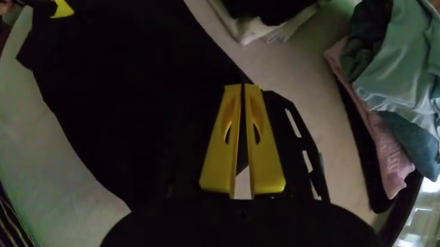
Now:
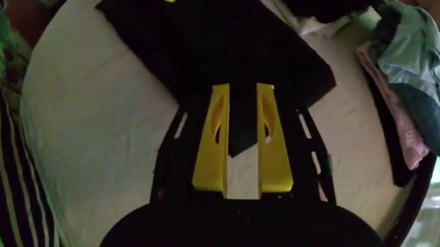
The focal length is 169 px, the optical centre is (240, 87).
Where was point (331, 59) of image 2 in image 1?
[287, 70]
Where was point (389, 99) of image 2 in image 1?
[368, 118]
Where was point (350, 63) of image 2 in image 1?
[316, 72]
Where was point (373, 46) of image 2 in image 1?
[348, 52]
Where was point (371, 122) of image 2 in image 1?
[342, 148]
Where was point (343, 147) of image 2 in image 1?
hidden
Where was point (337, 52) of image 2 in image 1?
[297, 59]
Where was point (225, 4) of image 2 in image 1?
[135, 22]
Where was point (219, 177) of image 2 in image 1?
on the gripper
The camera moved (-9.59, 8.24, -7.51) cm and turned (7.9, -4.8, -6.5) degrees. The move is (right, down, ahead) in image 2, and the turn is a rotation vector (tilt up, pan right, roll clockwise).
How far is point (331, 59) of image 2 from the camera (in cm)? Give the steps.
Match in image 1: (287, 70)
Lens distortion: too large to triangulate
Depth ≈ 33.2 cm
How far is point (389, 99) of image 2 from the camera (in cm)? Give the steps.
Match in image 1: (368, 118)
Lens distortion: too large to triangulate
Depth ≈ 28.5 cm
